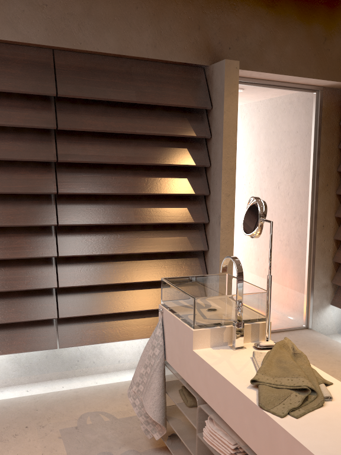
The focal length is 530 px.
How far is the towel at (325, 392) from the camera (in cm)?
180.5
